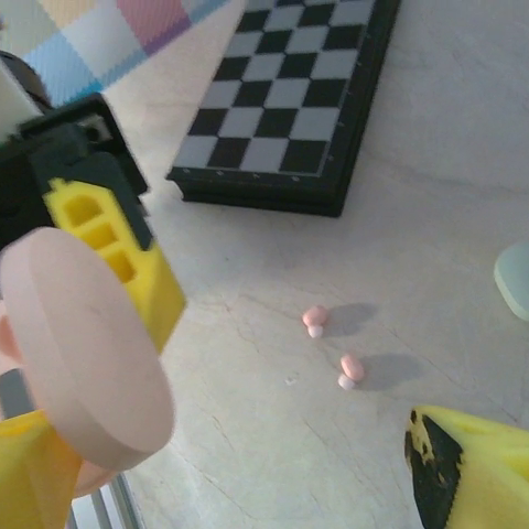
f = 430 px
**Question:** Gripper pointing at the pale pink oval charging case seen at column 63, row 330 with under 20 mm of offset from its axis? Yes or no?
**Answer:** No

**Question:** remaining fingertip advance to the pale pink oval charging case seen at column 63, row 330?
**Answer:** About 0.5 cm along the axis.

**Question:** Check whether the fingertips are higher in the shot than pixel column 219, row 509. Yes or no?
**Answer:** Yes.

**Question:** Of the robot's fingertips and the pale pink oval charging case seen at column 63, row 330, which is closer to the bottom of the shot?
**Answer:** The robot's fingertips are nearer the bottom of the shot than the pale pink oval charging case seen at column 63, row 330.

